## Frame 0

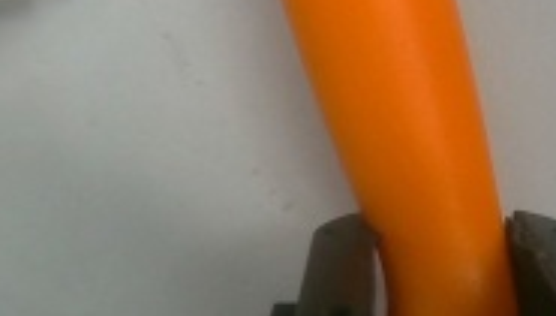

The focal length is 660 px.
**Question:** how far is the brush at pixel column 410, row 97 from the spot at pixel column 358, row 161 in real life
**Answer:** 0.011 meters

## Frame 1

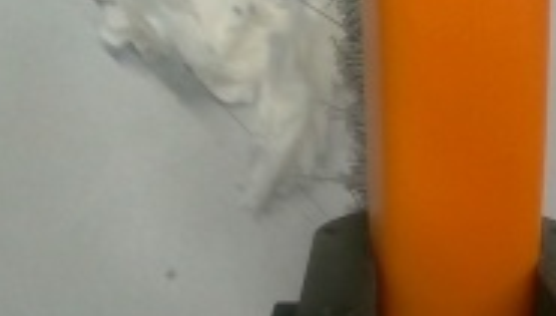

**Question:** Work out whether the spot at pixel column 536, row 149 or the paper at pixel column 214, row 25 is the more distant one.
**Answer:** The paper at pixel column 214, row 25

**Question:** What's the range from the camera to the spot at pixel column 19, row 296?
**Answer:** 0.210 meters

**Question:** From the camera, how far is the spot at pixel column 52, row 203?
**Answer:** 0.222 meters

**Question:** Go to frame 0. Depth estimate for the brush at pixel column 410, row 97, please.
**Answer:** 0.084 meters

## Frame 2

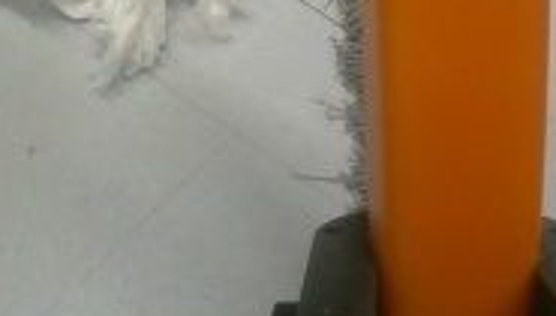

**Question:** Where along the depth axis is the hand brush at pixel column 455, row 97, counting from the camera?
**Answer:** 0.080 meters

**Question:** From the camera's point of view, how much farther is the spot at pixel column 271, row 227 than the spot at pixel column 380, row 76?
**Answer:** 0.125 meters

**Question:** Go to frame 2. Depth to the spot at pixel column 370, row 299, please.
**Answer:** 0.079 meters

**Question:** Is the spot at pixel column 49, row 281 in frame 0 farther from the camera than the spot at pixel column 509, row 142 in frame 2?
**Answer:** Yes

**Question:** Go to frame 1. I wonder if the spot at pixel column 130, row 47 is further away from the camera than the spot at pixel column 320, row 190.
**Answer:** Yes

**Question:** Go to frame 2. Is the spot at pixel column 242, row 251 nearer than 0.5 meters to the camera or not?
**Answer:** Yes

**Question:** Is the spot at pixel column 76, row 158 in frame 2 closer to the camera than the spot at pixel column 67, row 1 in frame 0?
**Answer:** No

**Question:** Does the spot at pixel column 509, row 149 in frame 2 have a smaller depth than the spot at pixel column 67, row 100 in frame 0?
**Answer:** Yes

